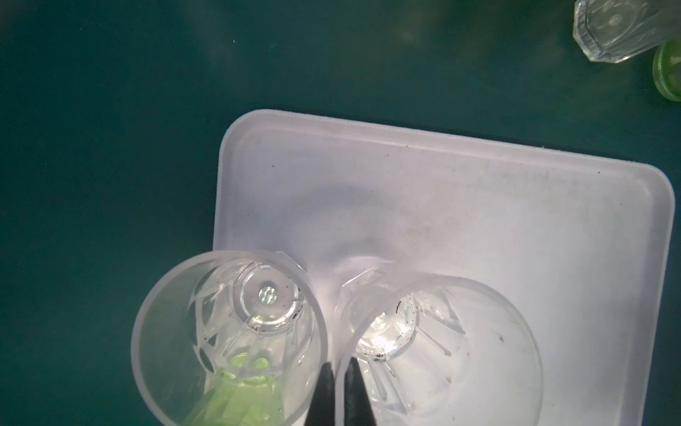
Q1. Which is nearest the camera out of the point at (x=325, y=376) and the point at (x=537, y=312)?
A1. The point at (x=325, y=376).

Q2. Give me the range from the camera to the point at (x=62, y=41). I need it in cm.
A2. Approximately 17 cm.

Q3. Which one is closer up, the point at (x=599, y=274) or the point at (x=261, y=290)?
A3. The point at (x=261, y=290).

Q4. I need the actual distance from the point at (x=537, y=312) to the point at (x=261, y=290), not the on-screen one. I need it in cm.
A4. Approximately 24 cm.

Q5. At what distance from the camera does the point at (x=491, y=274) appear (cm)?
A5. Approximately 20 cm.

